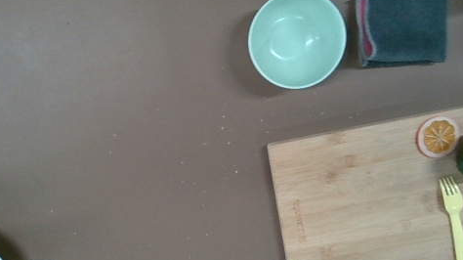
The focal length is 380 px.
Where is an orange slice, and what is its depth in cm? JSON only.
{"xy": [439, 133], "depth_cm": 51.6}
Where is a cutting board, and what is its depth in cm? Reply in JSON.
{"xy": [362, 216], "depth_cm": 54.7}
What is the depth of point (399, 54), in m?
0.486
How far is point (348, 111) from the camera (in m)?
0.534
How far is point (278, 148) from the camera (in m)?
0.534
